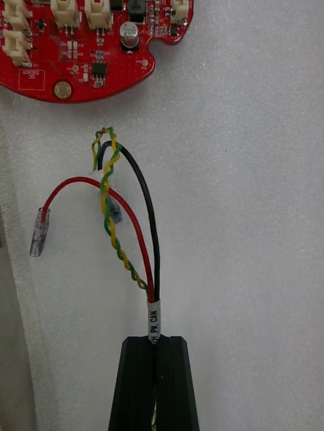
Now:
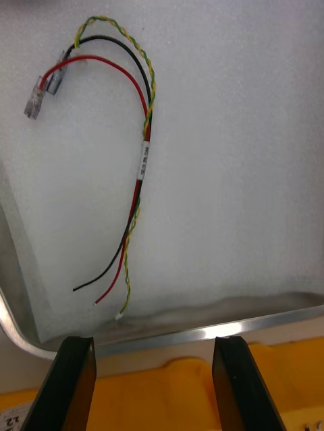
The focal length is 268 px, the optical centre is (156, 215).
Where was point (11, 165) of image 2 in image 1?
[44, 291]
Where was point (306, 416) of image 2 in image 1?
out of view
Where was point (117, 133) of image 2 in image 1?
[179, 264]
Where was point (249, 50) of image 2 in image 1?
out of view
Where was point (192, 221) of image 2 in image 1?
[261, 369]
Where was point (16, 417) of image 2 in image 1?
out of view
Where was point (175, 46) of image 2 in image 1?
[262, 170]
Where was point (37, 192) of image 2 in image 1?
[71, 325]
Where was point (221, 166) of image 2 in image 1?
[304, 306]
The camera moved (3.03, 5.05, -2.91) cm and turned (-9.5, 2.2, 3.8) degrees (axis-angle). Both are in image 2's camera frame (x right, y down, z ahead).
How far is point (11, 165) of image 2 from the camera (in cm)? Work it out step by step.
In image 1: (44, 291)
Lens distortion: small
With the camera's turn undone = (44, 291) rotated by (9.5, -2.2, -3.8) degrees = (40, 253)
Disparity in y = 253 - 165 = 88 px
Pixels from centre = 253 - 215 = 38 px
Depth = (focal length * move down - pixels from centre * move ahead) / disparity = (268 * 5.05 - 38 * (-2.91)) / 88 = (1353.4 - (-110.58)) / 88 = 1463.98 / 88 = 16.6 cm
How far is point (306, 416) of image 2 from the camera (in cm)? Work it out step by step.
In image 1: out of view, so can't triangulate
Estimated depth ≈ 18.6 cm
